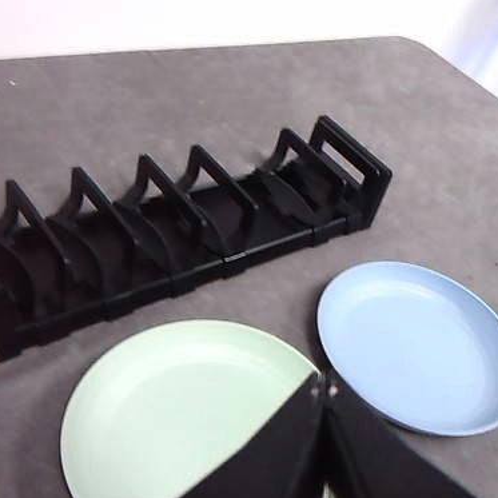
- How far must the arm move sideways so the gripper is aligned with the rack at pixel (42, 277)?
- left: 0.225 m
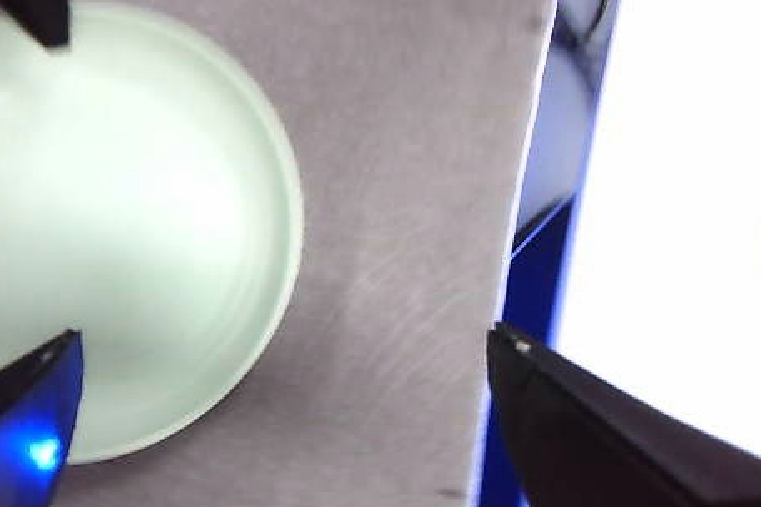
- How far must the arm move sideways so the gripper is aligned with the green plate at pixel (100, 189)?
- left: 0.089 m
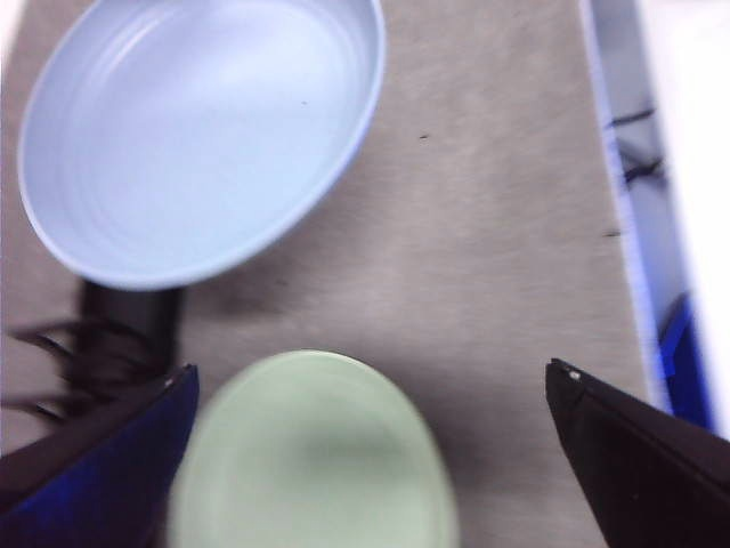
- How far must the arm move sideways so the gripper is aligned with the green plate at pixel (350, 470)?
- left: 0.015 m
